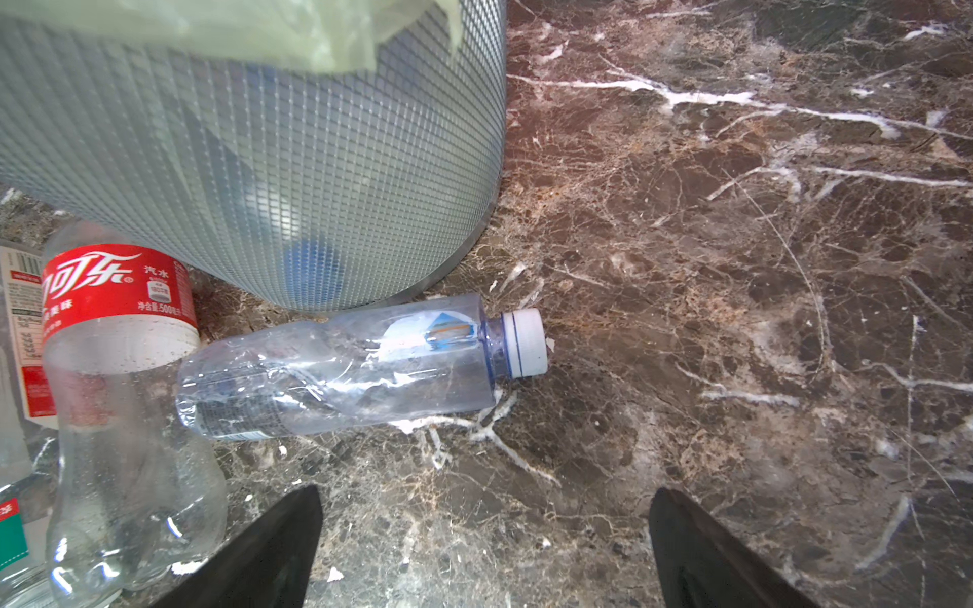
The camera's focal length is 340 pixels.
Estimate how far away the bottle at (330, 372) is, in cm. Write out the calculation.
True size ≈ 17.9 cm
Opposite edges: (177, 395), (544, 341)
Size in the image = √((544 − 177)² + (395 − 341)²) = 371 px
Distance from the camera = focal length × true size ÷ size in the image = 340 × 17.9 ÷ 371 = 16.4 cm
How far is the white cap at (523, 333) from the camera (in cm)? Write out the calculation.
True size ≈ 3.0 cm
Opposite edges: (520, 310), (530, 375)
Size in the image = √((530 − 520)² + (375 − 310)²) = 66 px
Distance from the camera = focal length × true size ÷ size in the image = 340 × 3.0 ÷ 66 = 15.5 cm
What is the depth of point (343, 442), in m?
0.20
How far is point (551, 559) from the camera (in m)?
0.17
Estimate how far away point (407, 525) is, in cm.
18.3
